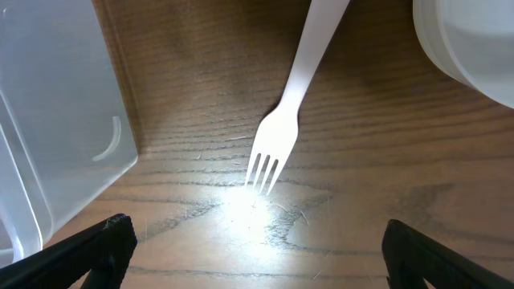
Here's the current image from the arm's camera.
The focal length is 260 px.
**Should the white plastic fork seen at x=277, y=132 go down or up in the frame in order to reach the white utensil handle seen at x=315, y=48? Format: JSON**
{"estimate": "up"}

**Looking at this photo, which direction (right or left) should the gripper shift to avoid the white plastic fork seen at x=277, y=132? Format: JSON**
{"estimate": "left"}

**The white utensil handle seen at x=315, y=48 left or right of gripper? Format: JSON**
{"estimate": "right"}

